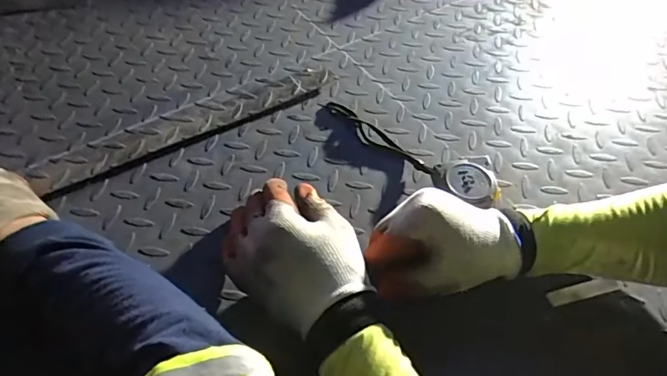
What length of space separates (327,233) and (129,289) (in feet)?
0.504

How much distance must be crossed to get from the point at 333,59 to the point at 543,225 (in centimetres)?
35.7

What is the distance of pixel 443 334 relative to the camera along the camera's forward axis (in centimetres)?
41.2

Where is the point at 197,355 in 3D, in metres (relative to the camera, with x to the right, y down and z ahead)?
(-0.072, 0.089, 0.248)

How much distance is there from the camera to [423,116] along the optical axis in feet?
1.906

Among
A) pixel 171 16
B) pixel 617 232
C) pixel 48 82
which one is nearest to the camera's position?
pixel 617 232

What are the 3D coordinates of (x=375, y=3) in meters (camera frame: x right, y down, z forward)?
(0.066, -0.289, 0.732)

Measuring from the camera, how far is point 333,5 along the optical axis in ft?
2.323

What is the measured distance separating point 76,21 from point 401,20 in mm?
474

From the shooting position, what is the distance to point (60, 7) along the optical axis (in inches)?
27.20

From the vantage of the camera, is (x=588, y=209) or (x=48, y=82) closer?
(x=588, y=209)

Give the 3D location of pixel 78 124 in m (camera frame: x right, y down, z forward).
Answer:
(-0.301, -0.075, 0.550)

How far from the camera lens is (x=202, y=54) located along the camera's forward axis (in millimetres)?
634

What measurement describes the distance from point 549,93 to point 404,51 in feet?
0.658

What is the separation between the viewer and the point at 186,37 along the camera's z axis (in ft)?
2.151

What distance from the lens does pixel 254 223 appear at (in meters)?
0.411

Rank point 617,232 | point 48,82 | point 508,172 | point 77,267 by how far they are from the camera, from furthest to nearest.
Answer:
1. point 48,82
2. point 508,172
3. point 617,232
4. point 77,267

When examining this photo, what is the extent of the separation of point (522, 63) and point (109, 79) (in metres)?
0.552

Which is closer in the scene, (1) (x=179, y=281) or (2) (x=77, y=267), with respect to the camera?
(2) (x=77, y=267)

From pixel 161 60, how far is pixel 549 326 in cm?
54.9

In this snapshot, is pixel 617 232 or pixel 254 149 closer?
pixel 617 232

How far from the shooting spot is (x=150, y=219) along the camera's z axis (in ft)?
1.562

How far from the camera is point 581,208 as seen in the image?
41.7 centimetres
